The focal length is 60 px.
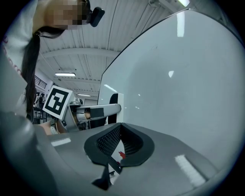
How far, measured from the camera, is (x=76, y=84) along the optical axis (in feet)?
10.569

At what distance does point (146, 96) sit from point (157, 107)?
0.060 m

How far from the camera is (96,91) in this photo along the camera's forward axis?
4.233 metres

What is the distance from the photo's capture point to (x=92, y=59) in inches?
66.67

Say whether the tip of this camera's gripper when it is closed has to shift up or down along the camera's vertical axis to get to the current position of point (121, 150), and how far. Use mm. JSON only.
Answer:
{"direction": "down", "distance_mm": 220}

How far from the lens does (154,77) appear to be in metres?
0.197

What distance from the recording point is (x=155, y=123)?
166 mm

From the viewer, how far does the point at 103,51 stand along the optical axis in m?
1.388

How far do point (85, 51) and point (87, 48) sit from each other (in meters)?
0.105

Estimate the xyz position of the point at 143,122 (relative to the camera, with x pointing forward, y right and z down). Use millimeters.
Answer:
(197, 78, 97)

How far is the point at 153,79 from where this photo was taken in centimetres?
20.3

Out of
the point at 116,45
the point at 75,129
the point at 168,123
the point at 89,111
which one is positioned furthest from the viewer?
the point at 116,45

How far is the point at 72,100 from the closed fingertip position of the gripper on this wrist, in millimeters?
120

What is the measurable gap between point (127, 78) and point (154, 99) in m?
0.199

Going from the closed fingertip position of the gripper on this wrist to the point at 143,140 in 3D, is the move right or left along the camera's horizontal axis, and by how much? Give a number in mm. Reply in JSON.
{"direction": "right", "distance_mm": 31}

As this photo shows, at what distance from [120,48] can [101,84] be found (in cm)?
143.3

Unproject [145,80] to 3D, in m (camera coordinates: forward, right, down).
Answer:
(0.229, 0.095, -0.070)

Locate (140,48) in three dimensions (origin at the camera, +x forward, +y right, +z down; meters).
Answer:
(0.277, 0.108, -0.289)

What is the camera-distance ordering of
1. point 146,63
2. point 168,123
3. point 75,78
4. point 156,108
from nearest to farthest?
point 168,123 < point 156,108 < point 146,63 < point 75,78

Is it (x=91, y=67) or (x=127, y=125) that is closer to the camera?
(x=127, y=125)

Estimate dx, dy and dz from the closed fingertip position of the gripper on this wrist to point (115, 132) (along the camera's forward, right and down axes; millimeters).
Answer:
(-17, -5, 7)

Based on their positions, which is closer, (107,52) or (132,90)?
(132,90)

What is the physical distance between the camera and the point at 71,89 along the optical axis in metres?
3.871

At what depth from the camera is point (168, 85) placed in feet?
0.513

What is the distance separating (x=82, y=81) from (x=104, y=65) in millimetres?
1844

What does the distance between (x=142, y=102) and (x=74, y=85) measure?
15.388 feet

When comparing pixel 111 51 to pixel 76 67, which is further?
pixel 76 67
